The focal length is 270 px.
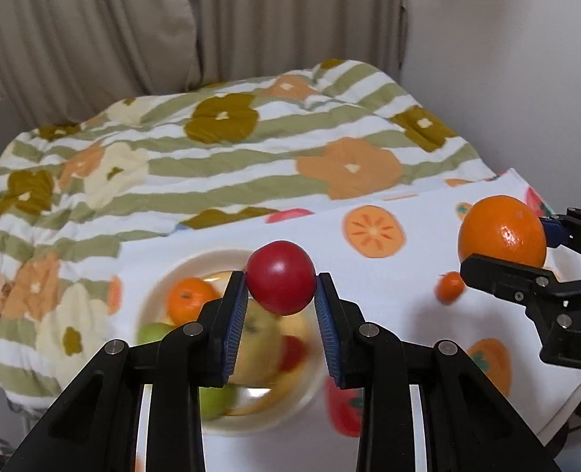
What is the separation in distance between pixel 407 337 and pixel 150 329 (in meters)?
0.26

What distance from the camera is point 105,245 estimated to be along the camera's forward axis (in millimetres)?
555

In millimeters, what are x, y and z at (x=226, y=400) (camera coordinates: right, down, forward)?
(-53, 145, 195)

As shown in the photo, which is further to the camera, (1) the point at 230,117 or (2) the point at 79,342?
(1) the point at 230,117

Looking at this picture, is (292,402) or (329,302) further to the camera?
(292,402)

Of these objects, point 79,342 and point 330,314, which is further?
point 79,342

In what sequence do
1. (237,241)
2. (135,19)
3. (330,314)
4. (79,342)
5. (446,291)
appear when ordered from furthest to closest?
(135,19)
(79,342)
(237,241)
(446,291)
(330,314)

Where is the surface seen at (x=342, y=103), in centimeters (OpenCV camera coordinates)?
(17.7, -43.5, 79.4)

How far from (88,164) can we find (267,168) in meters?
0.63

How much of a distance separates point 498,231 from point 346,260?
0.21 m

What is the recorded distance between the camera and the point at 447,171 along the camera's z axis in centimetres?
63.7

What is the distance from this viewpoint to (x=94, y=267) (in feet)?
1.71

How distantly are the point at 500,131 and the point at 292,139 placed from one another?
792mm

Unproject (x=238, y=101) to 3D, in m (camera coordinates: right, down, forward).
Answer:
(-0.171, -0.446, 0.796)

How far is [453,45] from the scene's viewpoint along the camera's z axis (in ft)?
2.42

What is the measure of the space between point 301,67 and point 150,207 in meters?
0.99

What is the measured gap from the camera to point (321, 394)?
0.735ft

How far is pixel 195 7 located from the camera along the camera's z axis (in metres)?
0.71

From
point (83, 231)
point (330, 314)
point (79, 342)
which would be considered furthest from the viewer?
point (83, 231)

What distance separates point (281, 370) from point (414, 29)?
143.3 cm

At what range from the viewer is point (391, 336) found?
7.7cm

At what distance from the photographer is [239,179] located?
0.66m

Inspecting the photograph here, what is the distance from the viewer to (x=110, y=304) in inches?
10.65
